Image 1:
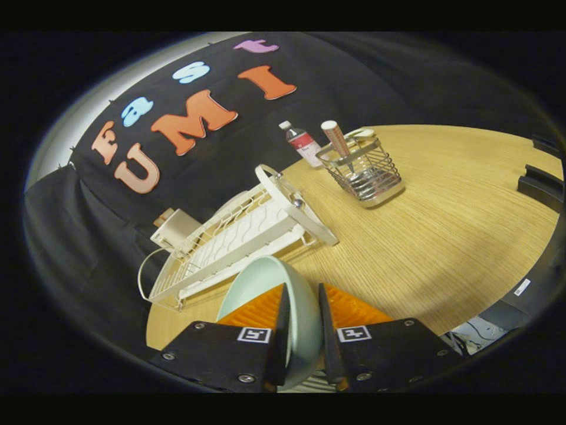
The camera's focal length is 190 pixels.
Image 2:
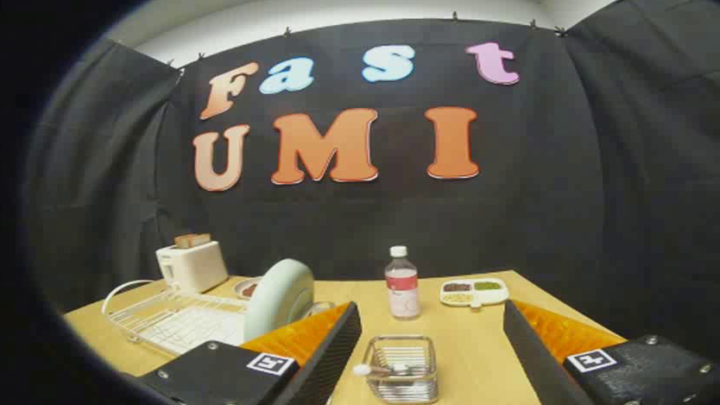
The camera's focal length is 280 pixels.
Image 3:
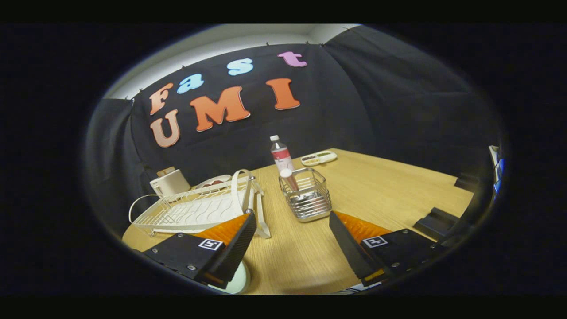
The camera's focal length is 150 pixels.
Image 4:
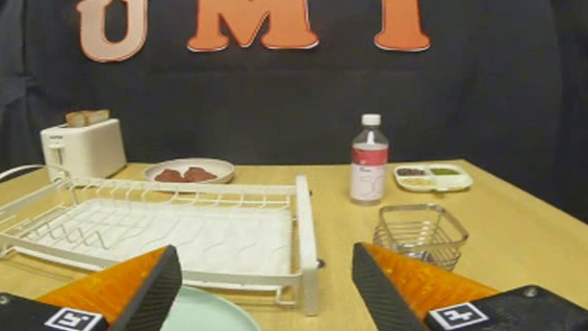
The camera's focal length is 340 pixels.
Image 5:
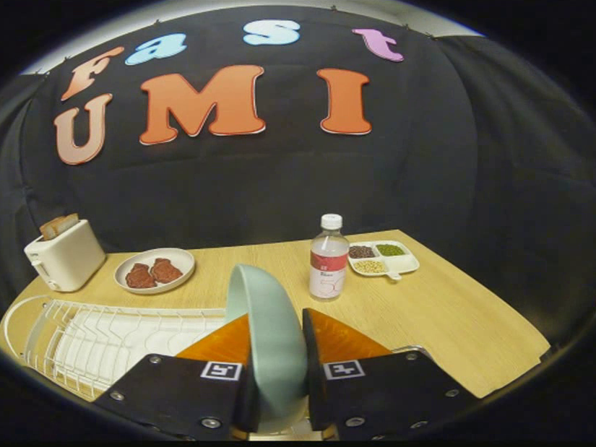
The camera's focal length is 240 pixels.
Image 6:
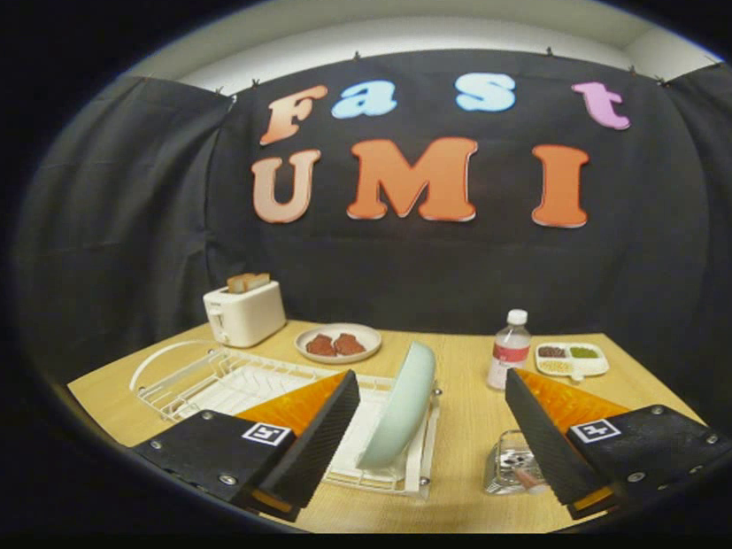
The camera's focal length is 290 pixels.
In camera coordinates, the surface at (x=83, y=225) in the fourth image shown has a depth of 45 centimeters.
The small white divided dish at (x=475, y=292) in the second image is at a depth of 57 centimeters.
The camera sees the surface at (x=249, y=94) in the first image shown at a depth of 67 centimeters.
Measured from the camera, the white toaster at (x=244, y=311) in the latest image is 63 centimeters away.
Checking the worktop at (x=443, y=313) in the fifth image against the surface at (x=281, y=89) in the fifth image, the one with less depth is the worktop at (x=443, y=313) in the fifth image.
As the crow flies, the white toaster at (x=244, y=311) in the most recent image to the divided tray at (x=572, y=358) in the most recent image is 74 centimeters.
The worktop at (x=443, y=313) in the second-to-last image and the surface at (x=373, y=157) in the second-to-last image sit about 51 centimeters from each other.
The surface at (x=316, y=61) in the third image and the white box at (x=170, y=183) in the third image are 119 centimeters apart.
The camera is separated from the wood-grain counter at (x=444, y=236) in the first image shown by 13 centimeters.
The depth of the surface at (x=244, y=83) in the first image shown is 64 centimeters.
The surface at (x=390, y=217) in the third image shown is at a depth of 18 centimeters.
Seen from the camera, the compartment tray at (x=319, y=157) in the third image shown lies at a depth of 62 centimeters.
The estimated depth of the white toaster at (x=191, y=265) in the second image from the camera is 65 centimeters.
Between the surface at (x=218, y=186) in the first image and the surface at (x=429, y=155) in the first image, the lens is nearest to the surface at (x=429, y=155) in the first image.
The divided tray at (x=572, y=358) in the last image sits 48 centimeters from the camera.
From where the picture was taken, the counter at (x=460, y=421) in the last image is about 36 centimeters away.
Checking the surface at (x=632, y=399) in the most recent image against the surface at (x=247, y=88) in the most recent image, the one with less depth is the surface at (x=632, y=399) in the most recent image.
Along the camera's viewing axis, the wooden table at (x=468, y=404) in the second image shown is 22 centimeters out.
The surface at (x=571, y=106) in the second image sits 70 centimeters from the camera.
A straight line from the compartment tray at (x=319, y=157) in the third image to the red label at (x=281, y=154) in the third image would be 20 centimeters long.
